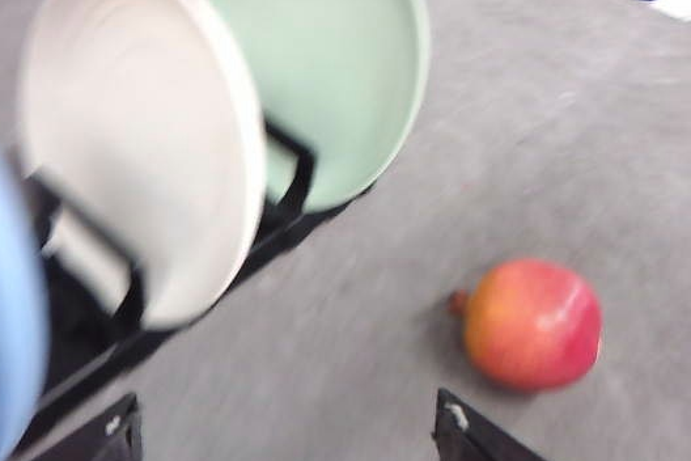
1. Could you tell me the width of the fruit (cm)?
8.0
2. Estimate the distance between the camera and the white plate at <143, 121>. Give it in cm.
37.1
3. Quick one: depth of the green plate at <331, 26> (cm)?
42.7
